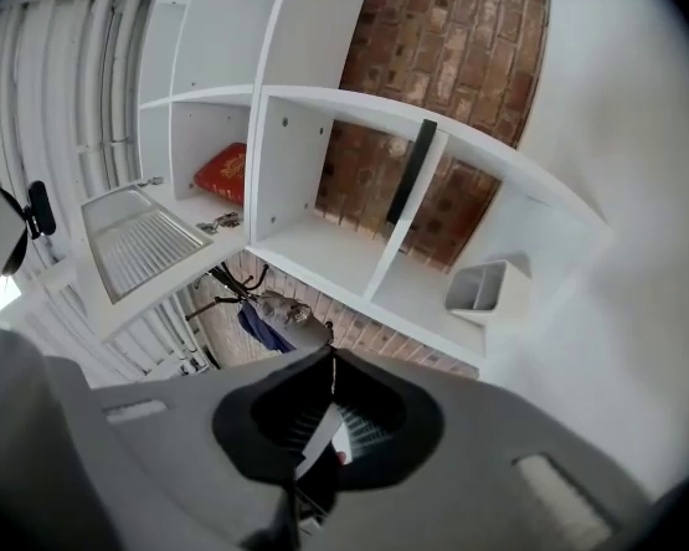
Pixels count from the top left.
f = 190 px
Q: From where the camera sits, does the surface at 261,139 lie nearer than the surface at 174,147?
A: yes
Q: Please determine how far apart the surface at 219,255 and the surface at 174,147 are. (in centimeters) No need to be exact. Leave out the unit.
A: 37
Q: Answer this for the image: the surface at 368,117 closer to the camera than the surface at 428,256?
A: yes
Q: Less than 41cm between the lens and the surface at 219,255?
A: yes
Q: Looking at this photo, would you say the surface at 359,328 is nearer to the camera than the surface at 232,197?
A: no
